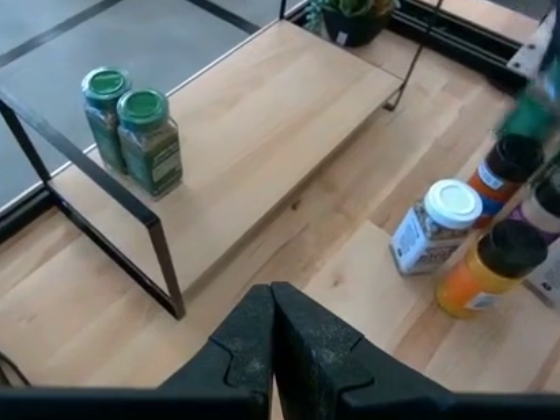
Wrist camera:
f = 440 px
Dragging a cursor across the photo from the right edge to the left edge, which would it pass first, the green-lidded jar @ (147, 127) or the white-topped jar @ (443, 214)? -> the white-topped jar
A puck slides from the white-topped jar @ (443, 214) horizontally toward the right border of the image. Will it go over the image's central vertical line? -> no
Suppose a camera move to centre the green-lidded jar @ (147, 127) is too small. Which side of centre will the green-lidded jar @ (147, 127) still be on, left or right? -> left
